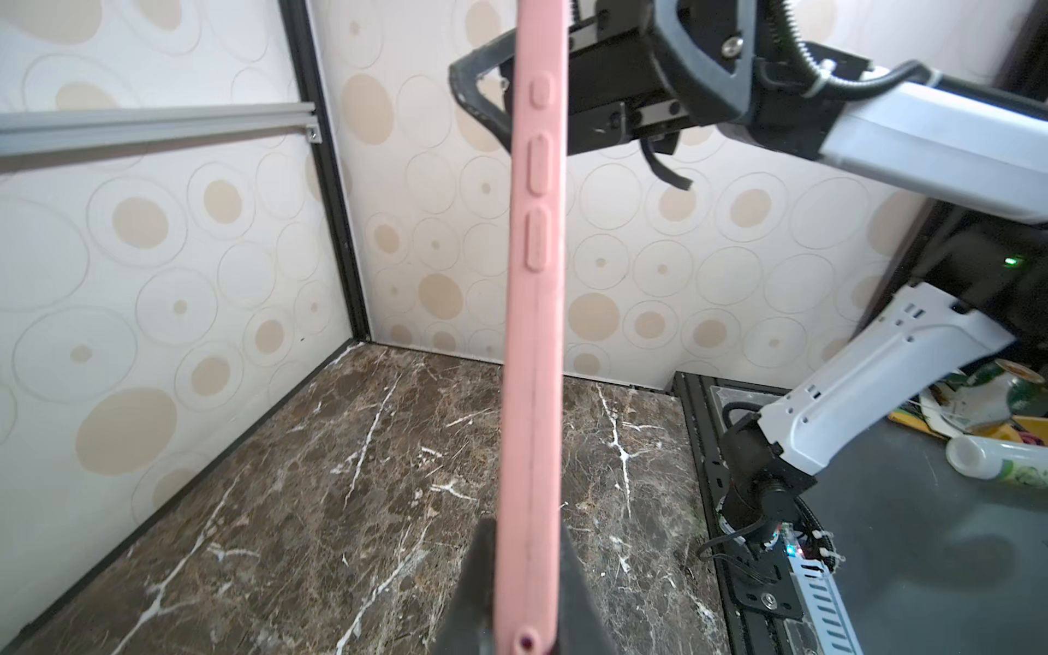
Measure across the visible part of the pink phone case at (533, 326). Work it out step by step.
True size: about 1.0 cm
Edge pixels: (506, 326), (563, 328)
Size in the image = sqrt((563 - 506)^2 + (328 - 326)^2) = 57 px
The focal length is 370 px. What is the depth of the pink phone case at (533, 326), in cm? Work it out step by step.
Distance from the camera = focal length * true size / size in the image = 370 * 1.0 / 57 = 6.5 cm
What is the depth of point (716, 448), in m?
0.597
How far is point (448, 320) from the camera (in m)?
0.832
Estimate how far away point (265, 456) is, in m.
0.563
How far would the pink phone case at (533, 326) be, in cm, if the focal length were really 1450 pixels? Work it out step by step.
Distance from the camera = focal length * true size / size in the image = 1450 * 1.0 / 57 = 25.4 cm
